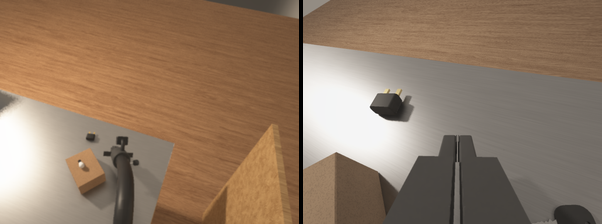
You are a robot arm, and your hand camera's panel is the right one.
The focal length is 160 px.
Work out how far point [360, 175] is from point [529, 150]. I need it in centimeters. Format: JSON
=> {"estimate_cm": 16.7}
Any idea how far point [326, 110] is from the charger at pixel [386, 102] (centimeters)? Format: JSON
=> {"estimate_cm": 13.5}
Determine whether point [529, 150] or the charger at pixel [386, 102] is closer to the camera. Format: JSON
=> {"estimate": "point [529, 150]"}
